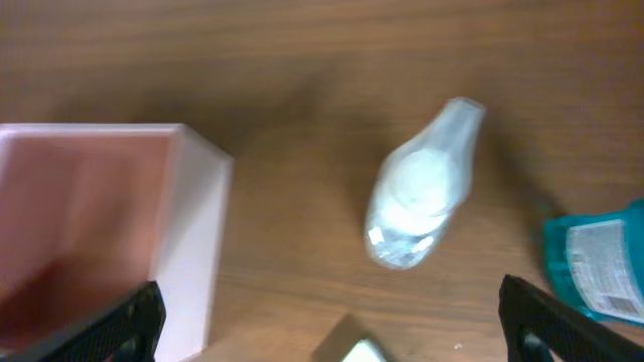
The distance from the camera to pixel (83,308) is 33.9 cm.
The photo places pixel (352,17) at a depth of 36.5 cm.
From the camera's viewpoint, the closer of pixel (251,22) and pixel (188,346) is pixel (188,346).
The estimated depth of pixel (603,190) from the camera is 27.7 cm.
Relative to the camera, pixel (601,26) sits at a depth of 31.1 cm.
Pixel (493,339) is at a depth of 26.6 cm.
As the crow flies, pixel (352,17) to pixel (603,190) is 29.4 cm.
